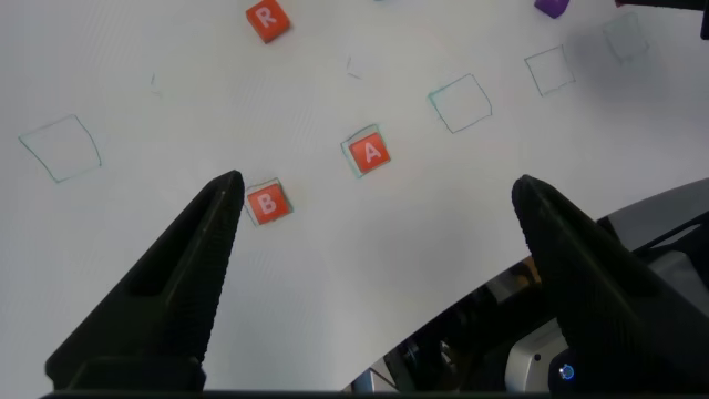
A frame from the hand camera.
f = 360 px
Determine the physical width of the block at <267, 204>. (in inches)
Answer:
1.4 inches.
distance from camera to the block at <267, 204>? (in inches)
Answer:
13.0 inches.
